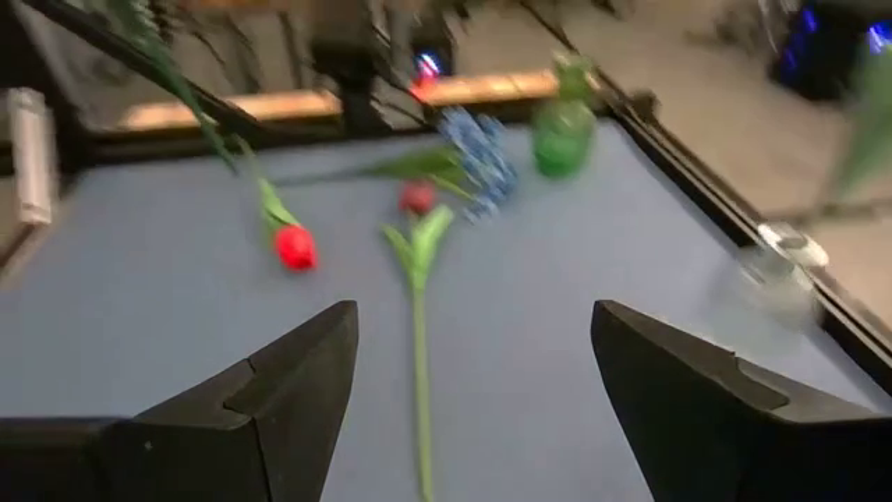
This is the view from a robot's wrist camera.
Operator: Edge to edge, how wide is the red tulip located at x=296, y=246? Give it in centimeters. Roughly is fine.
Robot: Best guess: 3 cm.
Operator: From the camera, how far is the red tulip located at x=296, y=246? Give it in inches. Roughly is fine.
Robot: The red tulip located at x=296, y=246 sits about 17 in away.
